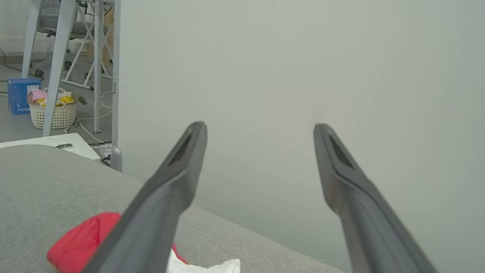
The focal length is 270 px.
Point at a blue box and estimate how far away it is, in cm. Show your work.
Pixel: (20, 85)
Opposite edges: (23, 78), (23, 113)
Size in the image = 113 - 78 = 35 px
True size ~ 20.8 cm
Distance = focal length * true size / size in the image = 270 * 20.8 / 35 = 160.5 cm
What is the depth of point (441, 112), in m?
0.442
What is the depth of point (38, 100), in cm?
145.2
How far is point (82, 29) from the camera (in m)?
2.432
